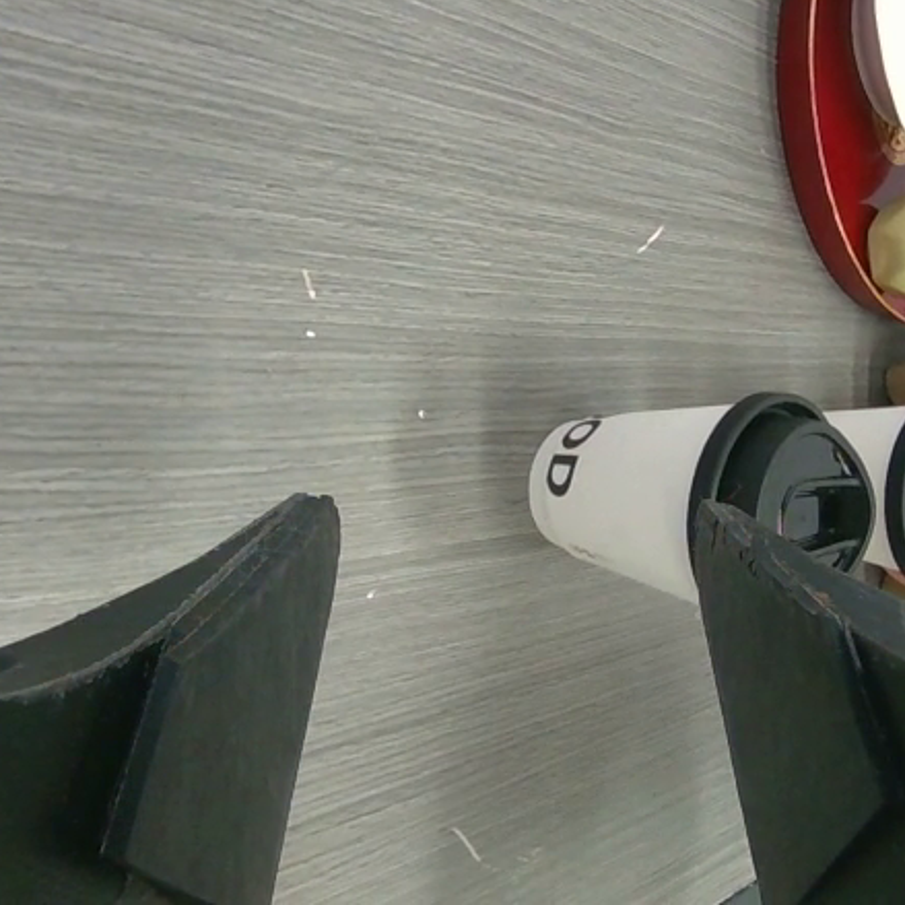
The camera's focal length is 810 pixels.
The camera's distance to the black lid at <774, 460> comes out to 27.1cm.
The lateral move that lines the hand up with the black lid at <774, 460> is 8.5cm to the right.
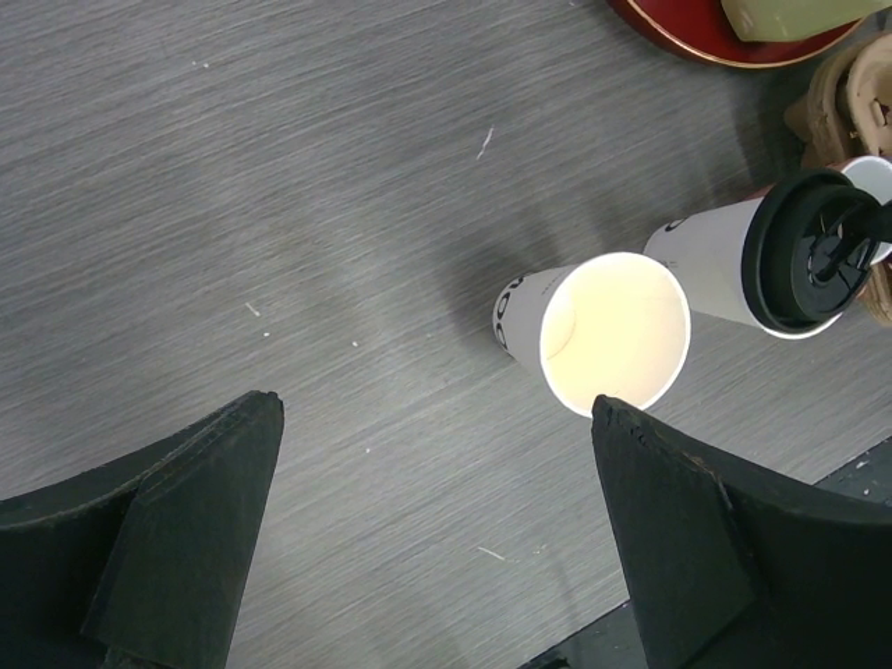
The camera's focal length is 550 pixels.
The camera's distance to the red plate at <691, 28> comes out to 38.6cm.
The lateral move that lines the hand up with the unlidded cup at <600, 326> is 10.3cm to the right.
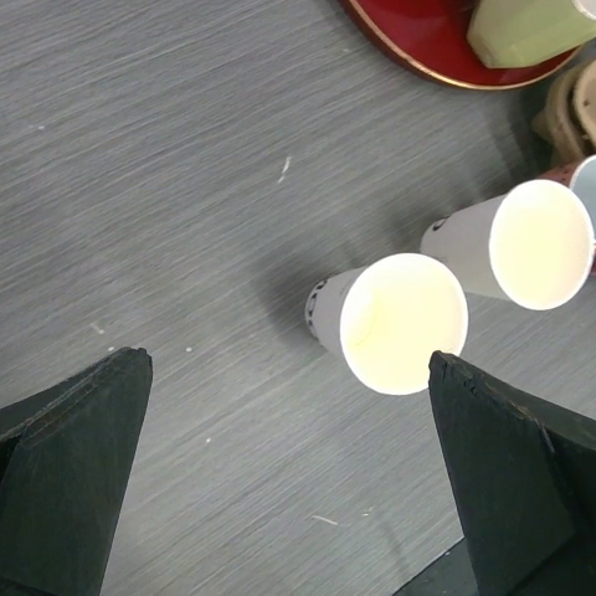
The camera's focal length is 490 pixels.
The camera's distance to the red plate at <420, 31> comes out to 41.1cm.
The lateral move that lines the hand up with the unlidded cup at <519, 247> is 17.0cm to the right.
